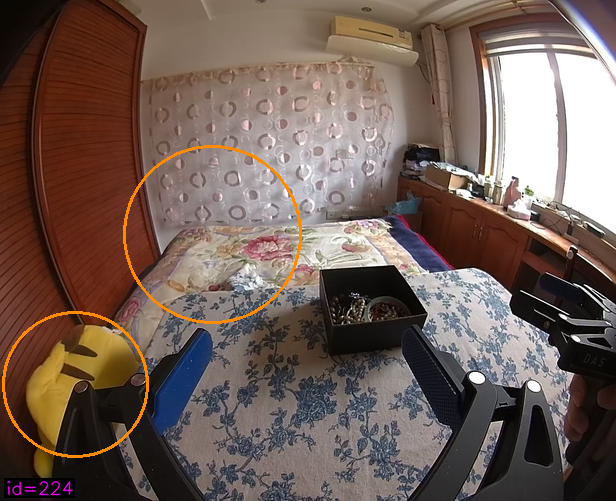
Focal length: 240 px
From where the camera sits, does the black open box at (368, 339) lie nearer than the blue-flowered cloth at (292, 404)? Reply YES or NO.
NO
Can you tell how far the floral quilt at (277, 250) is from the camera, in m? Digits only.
1.23
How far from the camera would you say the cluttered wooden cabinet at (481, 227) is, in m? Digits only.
1.25
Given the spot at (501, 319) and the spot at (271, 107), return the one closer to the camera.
spot at (501, 319)
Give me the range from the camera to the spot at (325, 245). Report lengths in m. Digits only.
1.28
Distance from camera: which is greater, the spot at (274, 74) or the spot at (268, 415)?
spot at (274, 74)
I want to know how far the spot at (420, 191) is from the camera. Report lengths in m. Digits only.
1.88
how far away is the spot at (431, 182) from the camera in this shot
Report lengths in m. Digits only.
1.73
